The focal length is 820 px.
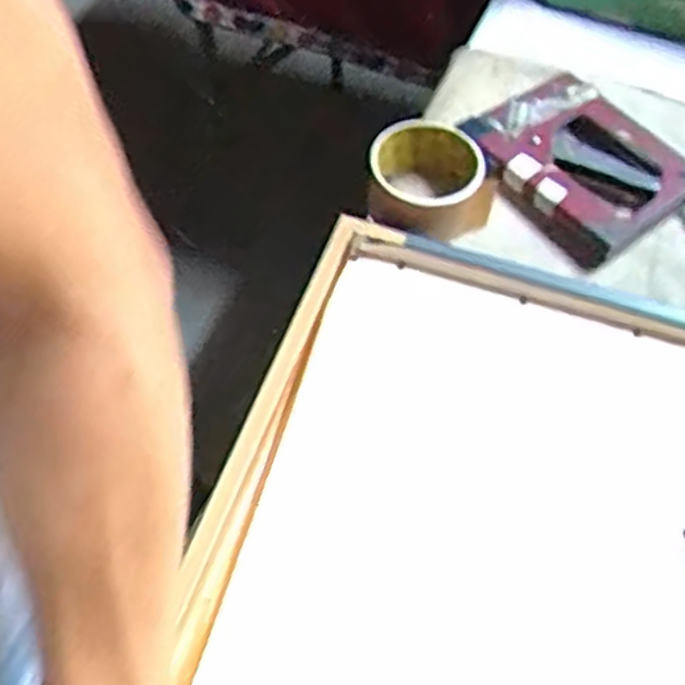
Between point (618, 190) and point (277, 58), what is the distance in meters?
0.56

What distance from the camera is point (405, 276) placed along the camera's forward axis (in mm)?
605

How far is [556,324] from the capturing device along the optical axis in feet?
1.93

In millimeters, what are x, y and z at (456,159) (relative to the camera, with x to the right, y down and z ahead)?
(85, -138, 618)

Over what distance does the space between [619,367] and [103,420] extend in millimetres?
427

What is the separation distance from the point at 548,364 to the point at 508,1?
0.41 meters

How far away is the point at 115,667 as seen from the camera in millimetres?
306

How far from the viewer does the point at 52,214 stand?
23.2 cm

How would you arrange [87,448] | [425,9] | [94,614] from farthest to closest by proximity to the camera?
[425,9]
[94,614]
[87,448]

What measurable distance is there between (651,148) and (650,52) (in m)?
0.18

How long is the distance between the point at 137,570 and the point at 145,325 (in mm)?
90

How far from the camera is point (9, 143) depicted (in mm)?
215

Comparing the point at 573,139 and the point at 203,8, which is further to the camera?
the point at 203,8

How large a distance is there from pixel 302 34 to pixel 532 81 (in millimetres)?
386

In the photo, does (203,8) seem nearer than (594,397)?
No

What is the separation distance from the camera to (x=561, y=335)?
0.59 m

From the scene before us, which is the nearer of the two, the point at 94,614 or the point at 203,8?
the point at 94,614

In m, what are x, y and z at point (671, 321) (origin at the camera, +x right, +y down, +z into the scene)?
(0.223, -0.014, 0.556)

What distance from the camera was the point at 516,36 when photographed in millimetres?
849

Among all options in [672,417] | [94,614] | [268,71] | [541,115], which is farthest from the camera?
[268,71]

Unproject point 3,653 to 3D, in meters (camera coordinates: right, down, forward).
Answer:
(-0.165, 0.151, 0.404)

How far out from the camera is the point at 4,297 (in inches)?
9.46

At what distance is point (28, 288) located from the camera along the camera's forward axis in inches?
9.37
